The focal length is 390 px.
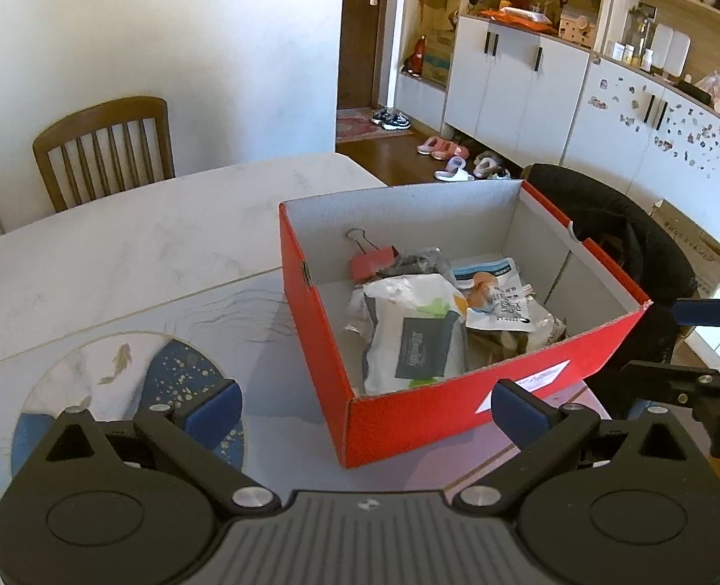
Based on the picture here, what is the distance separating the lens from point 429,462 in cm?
28.1

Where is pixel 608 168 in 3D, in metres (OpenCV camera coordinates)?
(1.194, -0.598, 1.520)

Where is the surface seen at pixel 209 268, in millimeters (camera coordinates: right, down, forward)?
(-175, -28, 428)

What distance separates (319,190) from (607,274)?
1.345 feet

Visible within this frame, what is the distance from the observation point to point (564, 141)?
170.3cm

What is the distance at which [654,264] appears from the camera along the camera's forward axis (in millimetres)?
494

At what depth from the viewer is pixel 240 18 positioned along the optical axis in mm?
920

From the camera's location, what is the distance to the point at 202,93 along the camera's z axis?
3.390ft

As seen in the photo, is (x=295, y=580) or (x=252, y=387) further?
(x=252, y=387)

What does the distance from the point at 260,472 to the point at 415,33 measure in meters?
3.172

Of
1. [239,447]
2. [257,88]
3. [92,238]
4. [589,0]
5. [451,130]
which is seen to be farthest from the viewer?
[451,130]

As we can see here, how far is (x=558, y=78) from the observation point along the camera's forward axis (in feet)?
5.163

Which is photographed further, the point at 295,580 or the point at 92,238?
the point at 92,238

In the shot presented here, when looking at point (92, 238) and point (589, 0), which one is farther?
point (589, 0)

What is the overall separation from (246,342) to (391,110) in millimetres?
2933

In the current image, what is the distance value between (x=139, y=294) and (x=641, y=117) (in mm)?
1901

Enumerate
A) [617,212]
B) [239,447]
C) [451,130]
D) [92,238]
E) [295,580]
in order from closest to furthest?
[295,580] → [239,447] → [92,238] → [617,212] → [451,130]

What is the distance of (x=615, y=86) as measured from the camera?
1310mm

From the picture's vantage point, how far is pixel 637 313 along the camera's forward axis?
270 millimetres

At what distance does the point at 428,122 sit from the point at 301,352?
2.719 metres

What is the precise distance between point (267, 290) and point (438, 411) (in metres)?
0.237

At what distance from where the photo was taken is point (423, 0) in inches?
92.18

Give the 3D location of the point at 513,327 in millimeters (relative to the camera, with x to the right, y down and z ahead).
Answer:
(129, 29, 307)
